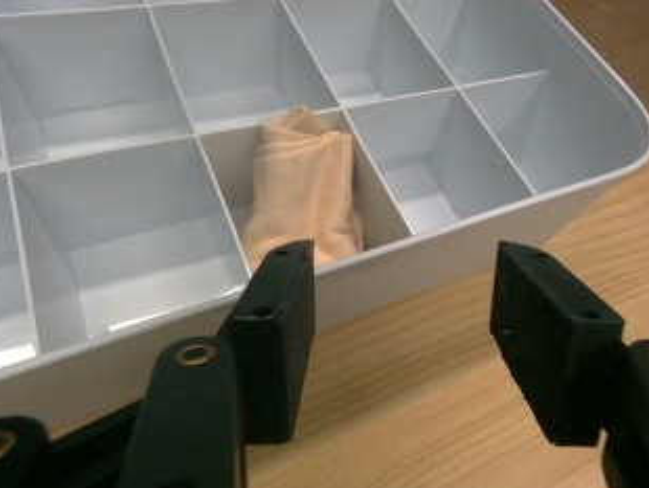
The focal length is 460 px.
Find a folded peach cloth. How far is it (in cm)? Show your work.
Position in the image: (304, 189)
Edges: (253, 189), (353, 183)
Apparent size = sqrt((353 - 253)**2 + (189 - 183)**2) = 100 px
Physical size ~ 4.2 cm
Depth = focal length * physical size / apparent size = 460 * 4.2 / 100 = 19.3 cm
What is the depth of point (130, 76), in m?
0.226
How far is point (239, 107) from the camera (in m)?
0.255
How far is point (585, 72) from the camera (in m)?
0.221
